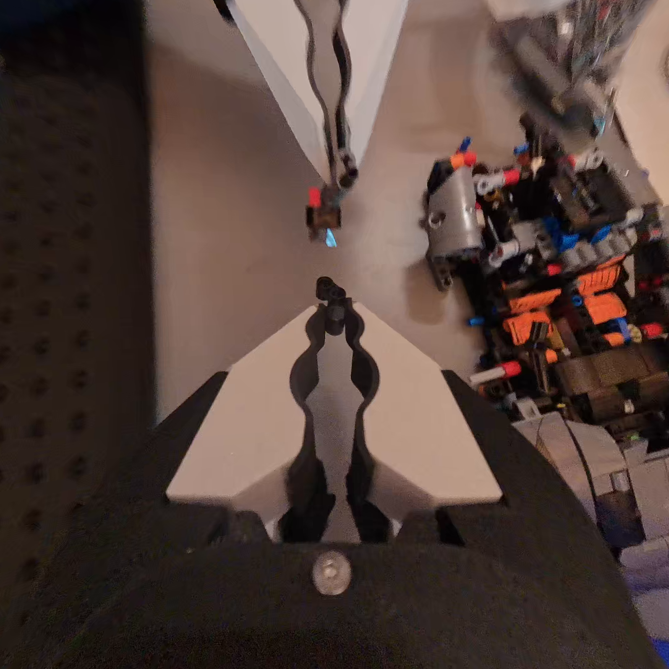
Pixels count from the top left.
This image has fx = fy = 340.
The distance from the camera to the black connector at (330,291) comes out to 14cm.
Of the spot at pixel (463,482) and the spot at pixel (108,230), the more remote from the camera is the spot at pixel (108,230).
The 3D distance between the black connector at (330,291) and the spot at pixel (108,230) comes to 15cm.
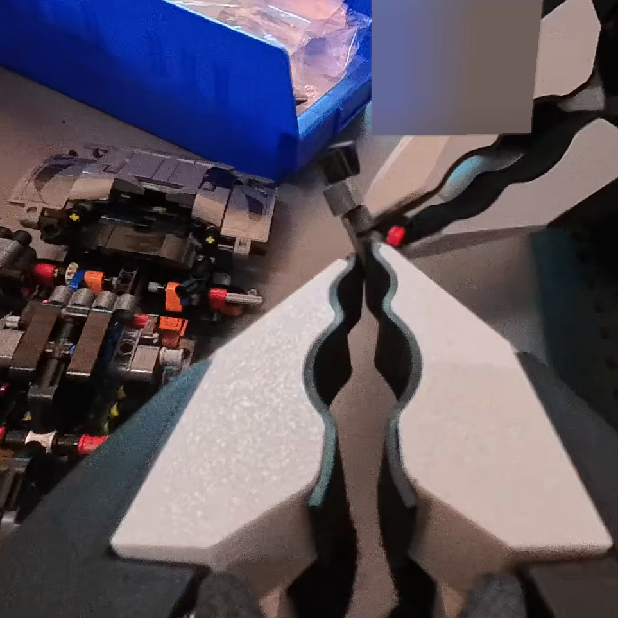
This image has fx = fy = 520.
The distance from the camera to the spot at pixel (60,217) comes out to 27cm.
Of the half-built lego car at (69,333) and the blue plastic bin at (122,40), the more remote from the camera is the blue plastic bin.
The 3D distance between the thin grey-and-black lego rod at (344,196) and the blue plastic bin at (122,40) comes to 27cm.
